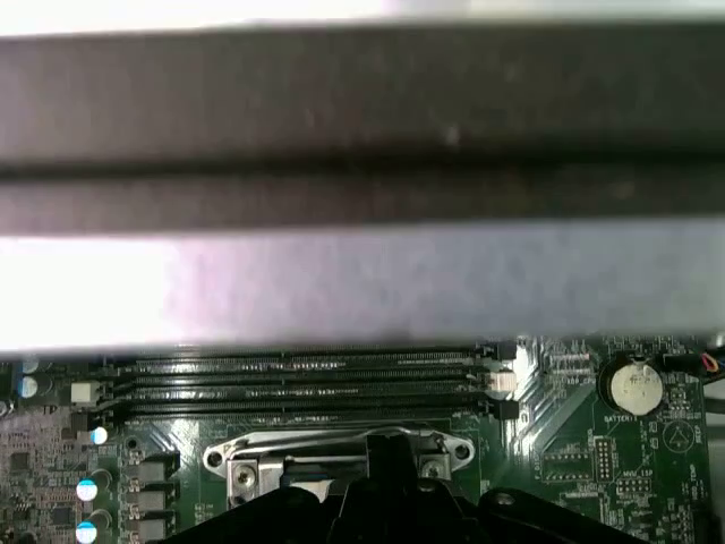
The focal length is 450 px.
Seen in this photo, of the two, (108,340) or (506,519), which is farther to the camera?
(506,519)

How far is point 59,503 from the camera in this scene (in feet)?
0.552

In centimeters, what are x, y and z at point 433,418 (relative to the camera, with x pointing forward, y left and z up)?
(17.0, -2.7, -5.4)

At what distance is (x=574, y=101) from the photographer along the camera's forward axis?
2.5 cm

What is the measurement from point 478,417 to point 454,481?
26mm

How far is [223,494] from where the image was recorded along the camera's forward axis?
0.169 m

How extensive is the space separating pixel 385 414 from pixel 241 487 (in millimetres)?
60

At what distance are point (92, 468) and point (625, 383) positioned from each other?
20.5cm

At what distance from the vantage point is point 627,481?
171 mm

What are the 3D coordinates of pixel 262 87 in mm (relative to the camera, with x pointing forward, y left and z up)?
(25, 6, 11)

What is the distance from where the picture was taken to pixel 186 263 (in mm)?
26

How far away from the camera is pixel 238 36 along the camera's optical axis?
0.025 meters

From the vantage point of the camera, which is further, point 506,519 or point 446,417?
point 446,417

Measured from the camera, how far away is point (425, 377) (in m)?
0.170

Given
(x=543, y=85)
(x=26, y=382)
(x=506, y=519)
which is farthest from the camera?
(x=26, y=382)

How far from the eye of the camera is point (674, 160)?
1.03 inches

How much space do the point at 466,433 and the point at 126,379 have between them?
130mm

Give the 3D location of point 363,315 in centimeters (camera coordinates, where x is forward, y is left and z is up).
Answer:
(2.6, 0.0, -0.2)

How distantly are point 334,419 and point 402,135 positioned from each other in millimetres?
158

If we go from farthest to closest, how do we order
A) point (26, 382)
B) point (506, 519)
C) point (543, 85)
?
1. point (26, 382)
2. point (506, 519)
3. point (543, 85)

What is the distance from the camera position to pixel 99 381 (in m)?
0.158

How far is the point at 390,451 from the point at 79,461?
12.4cm

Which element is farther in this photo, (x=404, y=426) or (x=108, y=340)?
(x=404, y=426)
